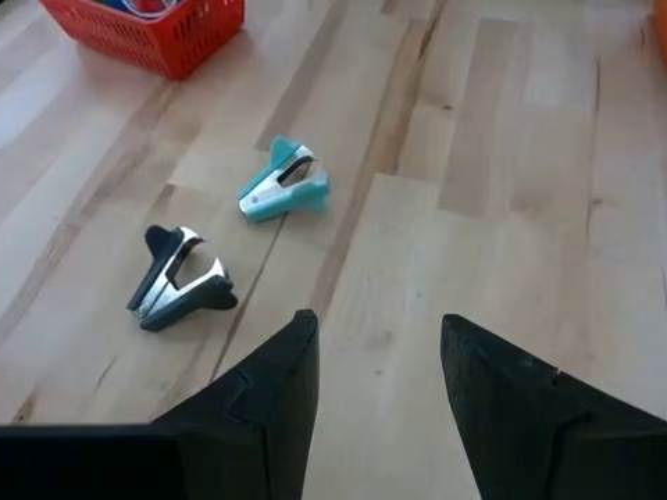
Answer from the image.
Relative to the end effector, the teal staple remover at (275, 195) falls on the left.
Measured along the approach axis, the fingertips are short of the teal staple remover at (275, 195) by 16.5 centimeters.
